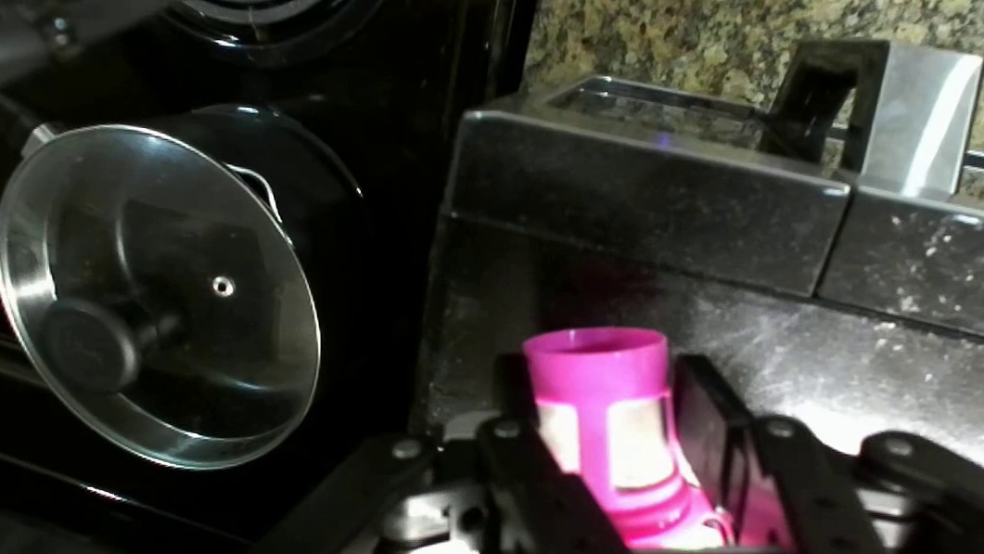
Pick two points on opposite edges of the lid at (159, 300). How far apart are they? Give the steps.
Physical span: about 20.1 cm
Edges: (78, 130), (236, 463)
Span in pixels = sqrt((236 - 78)^2 + (463 - 130)^2) = 369 px
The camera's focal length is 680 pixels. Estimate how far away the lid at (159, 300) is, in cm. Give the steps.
Distance from the camera = focal length * physical span / span in pixels = 680 * 20.1 / 369 = 37.0 cm
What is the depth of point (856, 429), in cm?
18.0
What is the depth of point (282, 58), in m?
0.414
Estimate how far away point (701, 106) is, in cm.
33.7
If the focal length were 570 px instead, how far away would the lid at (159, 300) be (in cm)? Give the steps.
Distance from the camera = focal length * physical span / span in pixels = 570 * 20.1 / 369 = 31.0 cm
